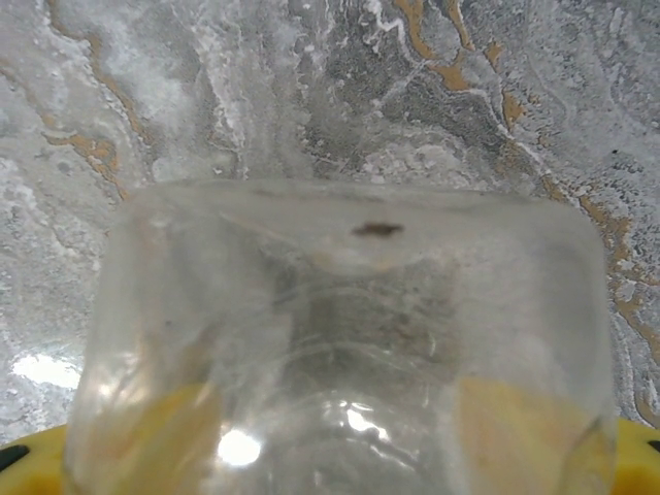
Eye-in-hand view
Q: Compute the depth of the surface at (384, 228) in camera coordinates.
A: 0.090 m.
Q: Give an estimate of the distance between the surface at (427, 278) and the surface at (384, 228).
A: 0.016 m.
Q: How far into the scene is the surface at (289, 109), counting from the camera?
A: 0.087 m.
Q: Find the real distance, not the image one, between the surface at (172, 301) and the surface at (289, 109).
A: 0.050 m.
Q: how far between the surface at (627, 125) and the surface at (262, 477)
A: 0.121 m.
Q: Could you estimate how far the surface at (172, 301) is from the camera?
A: 0.091 m.
Q: Depth estimate for the surface at (627, 125), please.
A: 0.093 m.
Q: distance from camera to the surface at (427, 278)?
A: 0.095 m.
